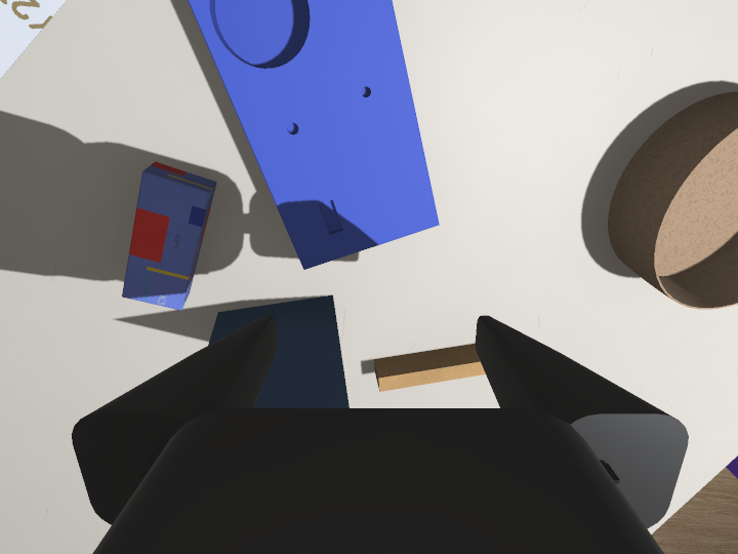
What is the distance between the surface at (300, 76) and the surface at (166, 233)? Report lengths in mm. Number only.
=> 96
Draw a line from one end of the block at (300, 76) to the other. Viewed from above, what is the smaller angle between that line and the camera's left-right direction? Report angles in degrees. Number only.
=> 74
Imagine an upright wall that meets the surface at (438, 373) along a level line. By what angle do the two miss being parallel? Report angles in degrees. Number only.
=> 88
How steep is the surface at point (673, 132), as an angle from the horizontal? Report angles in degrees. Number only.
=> 86
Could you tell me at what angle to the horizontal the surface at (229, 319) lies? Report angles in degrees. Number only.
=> 90
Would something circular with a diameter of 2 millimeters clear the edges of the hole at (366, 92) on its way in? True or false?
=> true
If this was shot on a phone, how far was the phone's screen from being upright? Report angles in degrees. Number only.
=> 60
